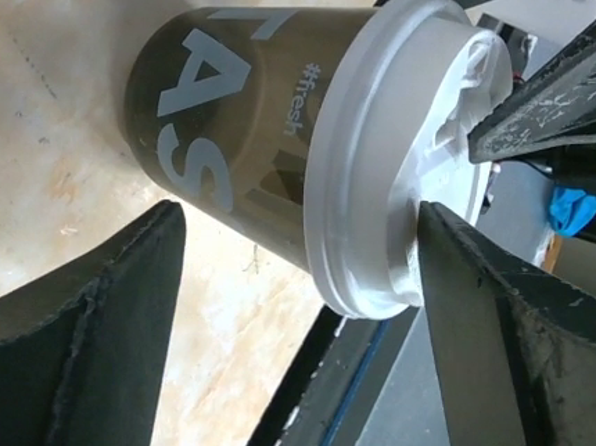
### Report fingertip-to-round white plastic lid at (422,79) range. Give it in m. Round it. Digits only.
0.05

